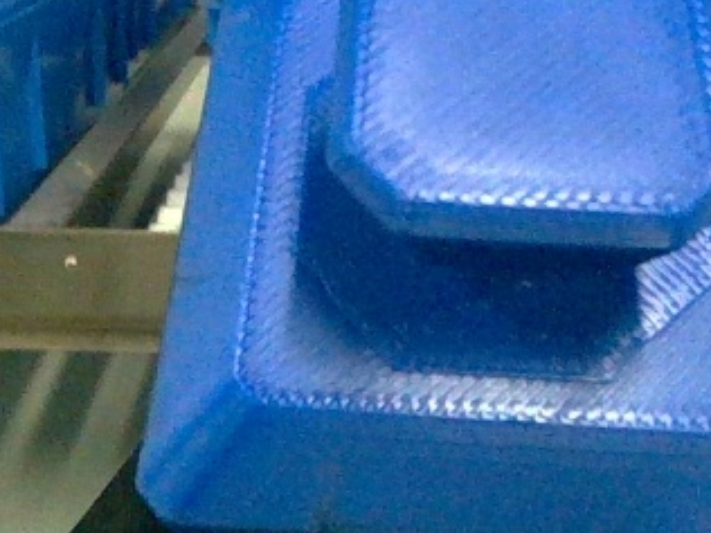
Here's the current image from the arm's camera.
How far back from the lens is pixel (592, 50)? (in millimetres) 63 mm.
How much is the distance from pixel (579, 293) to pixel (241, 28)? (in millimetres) 35 mm.
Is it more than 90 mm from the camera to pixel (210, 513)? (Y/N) N.
